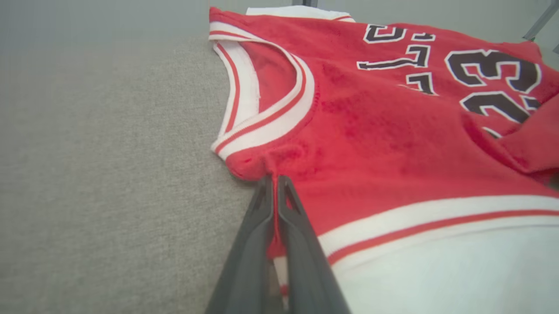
Operator: How far from the camera would you say point (472, 220) is? (in cm) Tell me briefly.
Robot: Around 9.7 cm.
Operator: Can you estimate how far point (414, 271) is from point (151, 278)? (in cm) Tell me briefly.
Robot: About 10.5 cm apart.
Operator: How far do you reckon point (84, 89) is from point (266, 99)? (in cm) Tell me briefly.
Robot: Just about 13.9 cm.
Operator: How far is point (472, 220) from point (65, 114)? (in cm) Tell me briefly.
Robot: Around 24.3 cm, point to point.
